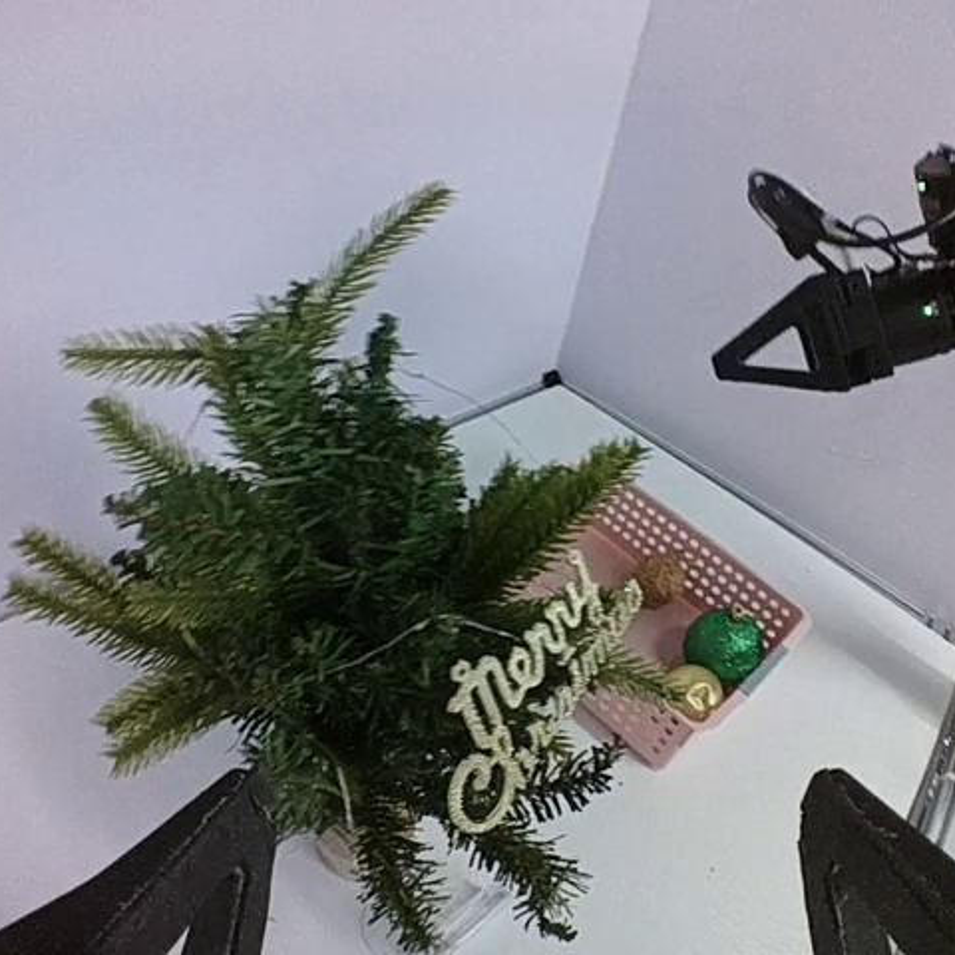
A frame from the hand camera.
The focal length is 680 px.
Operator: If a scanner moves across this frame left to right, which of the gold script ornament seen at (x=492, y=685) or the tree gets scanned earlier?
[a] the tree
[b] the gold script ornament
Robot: [a]
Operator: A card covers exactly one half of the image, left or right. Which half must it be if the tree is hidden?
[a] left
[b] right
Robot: [a]
